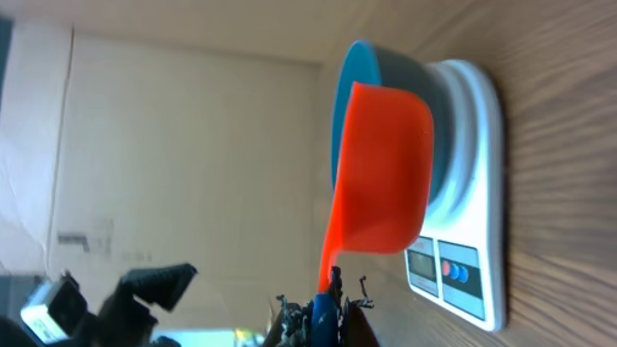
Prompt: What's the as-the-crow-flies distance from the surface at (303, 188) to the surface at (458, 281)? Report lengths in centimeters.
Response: ~85.2 cm

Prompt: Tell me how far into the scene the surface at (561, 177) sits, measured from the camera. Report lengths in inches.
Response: ~9.3 in

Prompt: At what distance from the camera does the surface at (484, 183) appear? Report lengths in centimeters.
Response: ~28.2 cm

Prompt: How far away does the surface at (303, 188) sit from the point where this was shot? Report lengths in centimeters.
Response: ~115.5 cm

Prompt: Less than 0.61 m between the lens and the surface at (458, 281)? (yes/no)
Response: Yes

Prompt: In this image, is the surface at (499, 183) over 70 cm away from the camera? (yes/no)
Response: No

